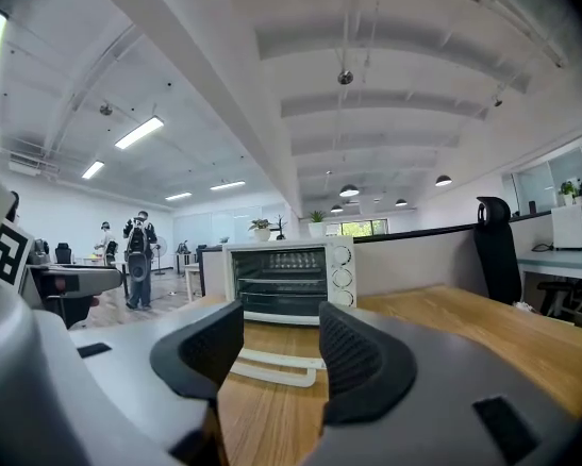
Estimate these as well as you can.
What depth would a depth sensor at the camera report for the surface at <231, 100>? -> Somewhere near 0.99 m.
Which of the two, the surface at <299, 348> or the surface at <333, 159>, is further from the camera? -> The surface at <333, 159> is the farther one.
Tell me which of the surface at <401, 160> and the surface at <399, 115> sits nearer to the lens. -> The surface at <399, 115> is nearer.
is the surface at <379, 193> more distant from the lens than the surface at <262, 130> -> Yes.
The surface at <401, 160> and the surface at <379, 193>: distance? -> Approximately 1.59 m.
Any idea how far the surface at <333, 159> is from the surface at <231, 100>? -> I get 3.86 m.
